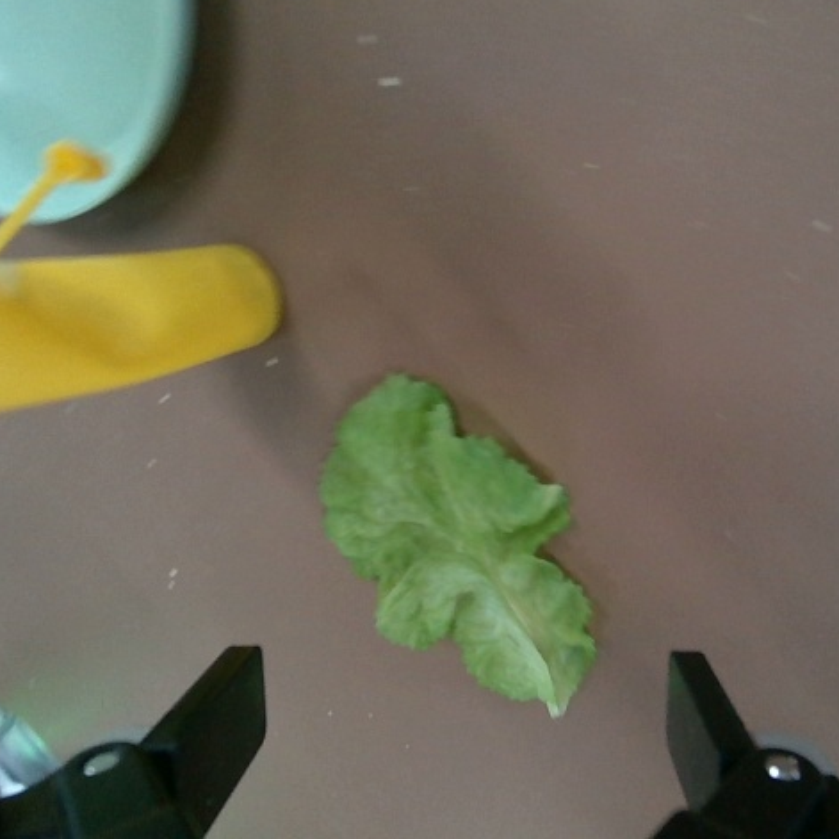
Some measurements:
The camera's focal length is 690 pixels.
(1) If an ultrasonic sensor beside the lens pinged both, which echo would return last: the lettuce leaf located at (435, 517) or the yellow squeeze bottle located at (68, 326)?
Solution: The lettuce leaf.
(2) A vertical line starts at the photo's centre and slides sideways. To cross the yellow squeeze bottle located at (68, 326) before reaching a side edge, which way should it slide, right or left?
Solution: Left.
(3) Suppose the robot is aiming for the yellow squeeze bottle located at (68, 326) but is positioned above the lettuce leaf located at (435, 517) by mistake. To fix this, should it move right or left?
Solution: Left.
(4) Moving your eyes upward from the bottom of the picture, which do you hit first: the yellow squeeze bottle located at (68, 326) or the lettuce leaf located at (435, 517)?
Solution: The lettuce leaf.
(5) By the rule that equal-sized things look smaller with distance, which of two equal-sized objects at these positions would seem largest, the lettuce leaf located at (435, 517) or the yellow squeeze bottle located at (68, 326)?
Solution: The yellow squeeze bottle.
